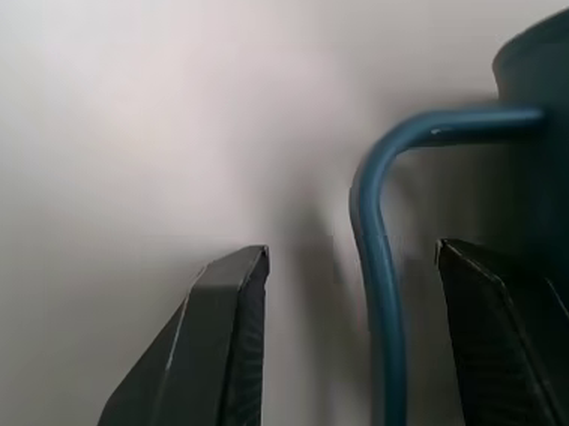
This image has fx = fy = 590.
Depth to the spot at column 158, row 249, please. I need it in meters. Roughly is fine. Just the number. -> 0.10
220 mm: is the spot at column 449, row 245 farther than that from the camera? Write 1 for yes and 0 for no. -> 0
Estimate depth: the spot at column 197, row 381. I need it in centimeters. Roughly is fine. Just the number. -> 6
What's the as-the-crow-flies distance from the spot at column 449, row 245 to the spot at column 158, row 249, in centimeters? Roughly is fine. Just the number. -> 5
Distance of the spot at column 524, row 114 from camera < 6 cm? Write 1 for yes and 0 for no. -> 0
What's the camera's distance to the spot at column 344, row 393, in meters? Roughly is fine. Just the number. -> 0.10
